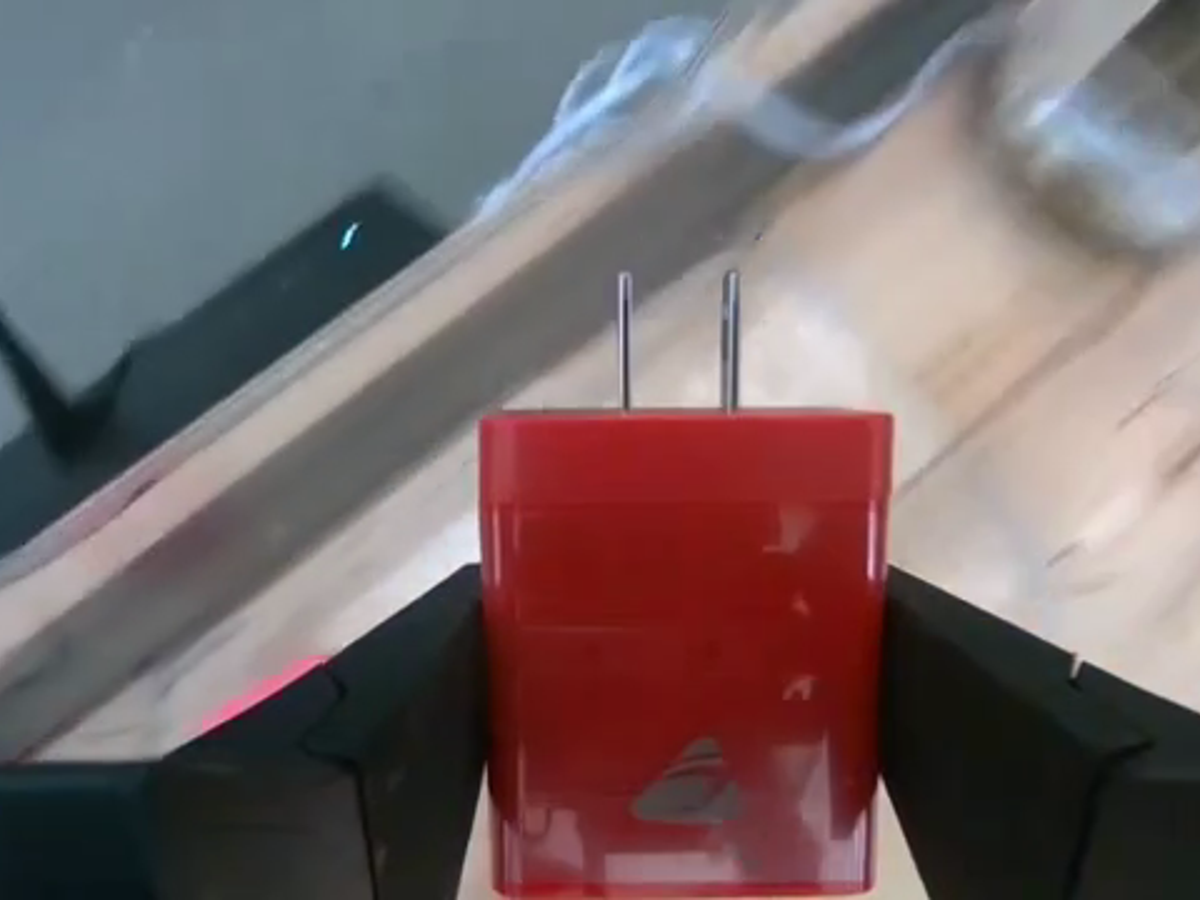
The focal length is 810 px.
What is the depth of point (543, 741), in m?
0.089
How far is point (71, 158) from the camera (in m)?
0.247
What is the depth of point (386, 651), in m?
0.077
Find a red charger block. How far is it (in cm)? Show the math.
Pixel: (683, 526)
Edge pixels: (491, 653), (878, 653)
Span in the image = 878 - 491 = 387 px
Actual span ≈ 4.3 cm
Depth = focal length × actual span / span in the image = 810 × 4.3 / 387 = 9.0 cm
